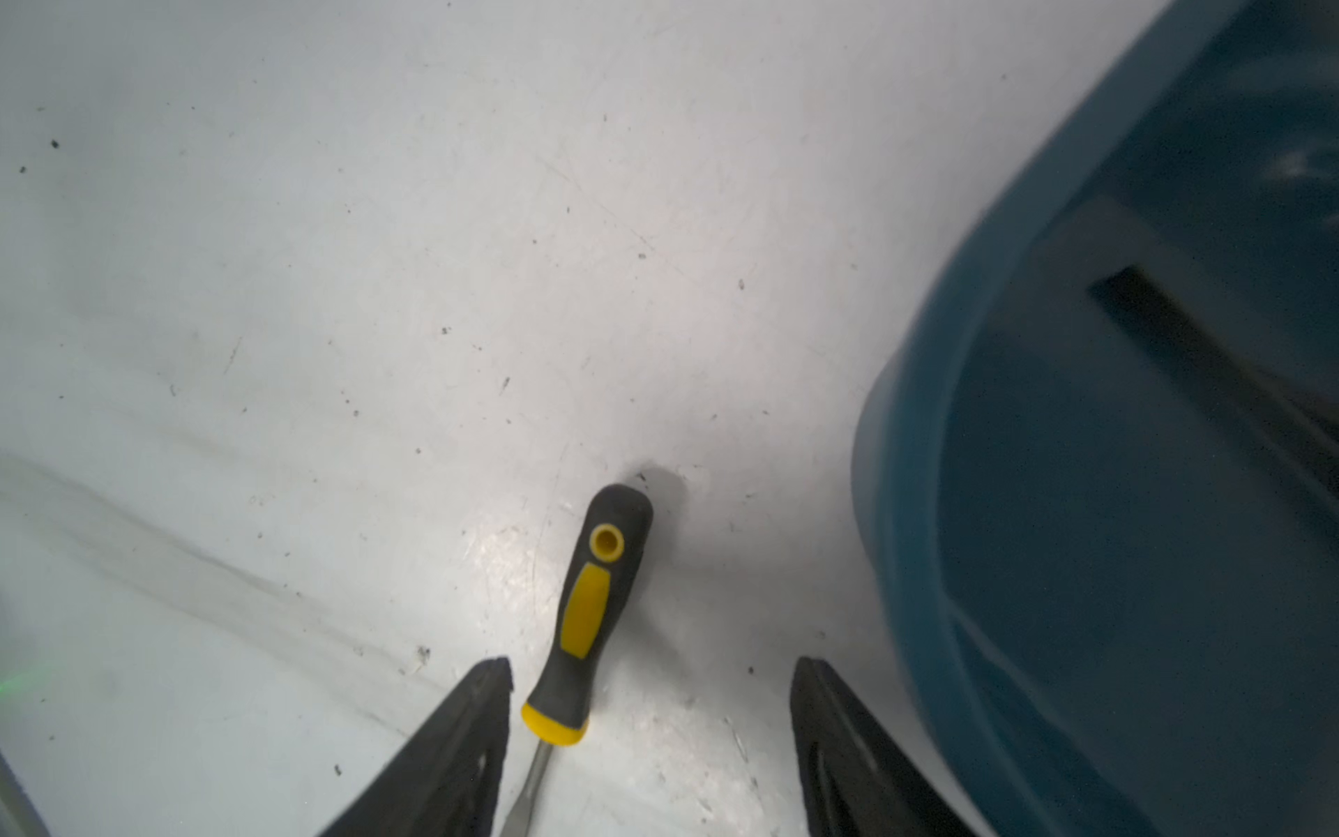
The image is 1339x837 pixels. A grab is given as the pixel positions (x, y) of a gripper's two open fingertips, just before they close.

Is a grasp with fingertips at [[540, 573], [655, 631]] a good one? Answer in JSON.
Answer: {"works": true}

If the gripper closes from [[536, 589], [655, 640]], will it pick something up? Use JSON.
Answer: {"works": true}

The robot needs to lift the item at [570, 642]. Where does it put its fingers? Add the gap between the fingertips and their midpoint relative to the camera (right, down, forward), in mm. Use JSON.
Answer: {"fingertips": [[529, 579], [665, 638]], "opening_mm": 37, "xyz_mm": [-15, 45, 119]}

